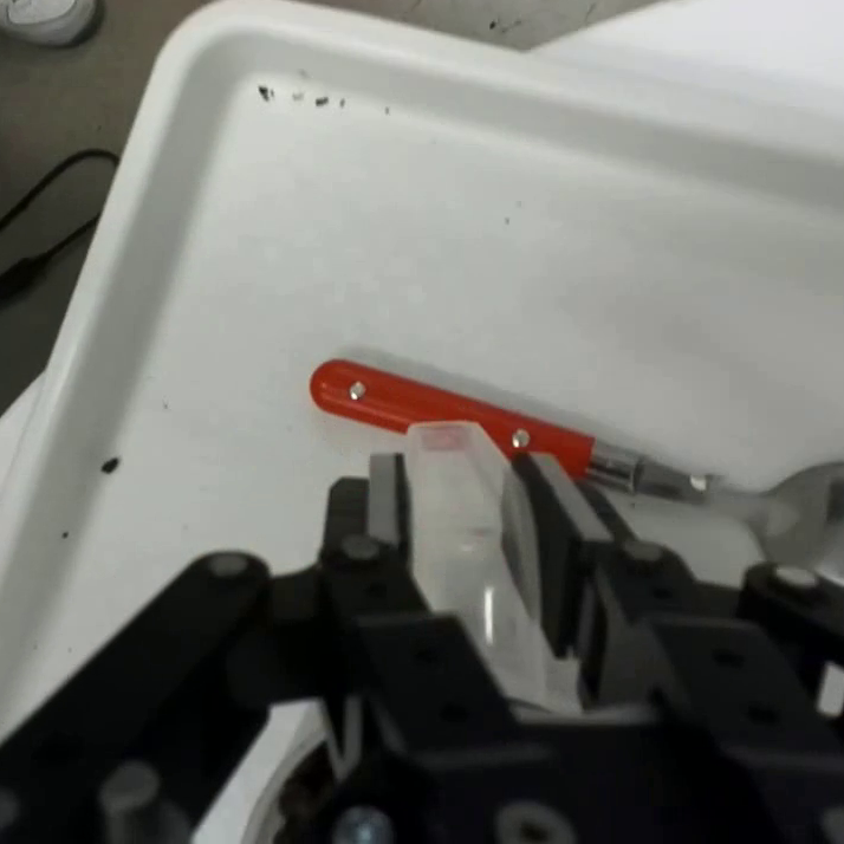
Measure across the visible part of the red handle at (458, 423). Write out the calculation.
Physical span ≈ 8.4 cm
Edge pixels: (311, 378), (589, 463)
Apparent span = √((589 - 311)² + (463 - 378)²) = 291 px
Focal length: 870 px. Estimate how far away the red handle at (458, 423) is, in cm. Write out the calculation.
Distance from the camera = focal length · physical span / apparent span = 870 · 8.4 / 291 = 25.1 cm
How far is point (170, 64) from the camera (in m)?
0.271
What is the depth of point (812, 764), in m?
0.080
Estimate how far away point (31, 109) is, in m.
1.150
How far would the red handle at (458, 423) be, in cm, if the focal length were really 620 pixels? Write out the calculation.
Distance from the camera = focal length · physical span / apparent span = 620 · 8.4 / 291 = 17.9 cm
